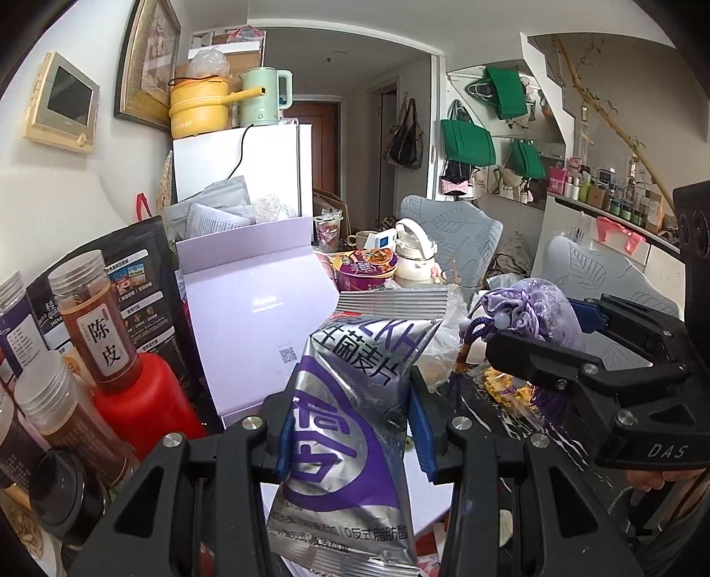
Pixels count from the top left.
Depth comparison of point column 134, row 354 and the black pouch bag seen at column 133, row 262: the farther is the black pouch bag seen at column 133, row 262.
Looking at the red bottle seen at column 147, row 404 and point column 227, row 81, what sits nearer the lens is the red bottle seen at column 147, row 404.
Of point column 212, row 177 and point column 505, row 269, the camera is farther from point column 505, row 269.
